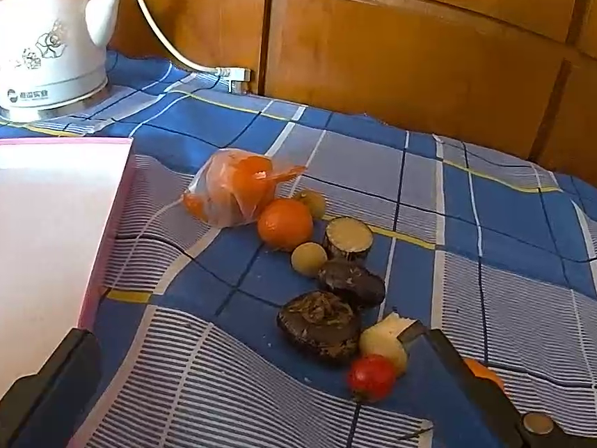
### which one's actually smaller, the small red tomato at (373, 373) or the orange at (284, 225)?
the small red tomato

### To get to the orange at (284, 225), does the small red tomato at (373, 373) need to travel up or down in the frame?
up

### The location of the orange at (284, 225): how do I move the small yellow fruit at (307, 257) there, using the camera's left/right, up/down and forward/back? No need to be exact.
left 1 cm / up 2 cm / forward 1 cm

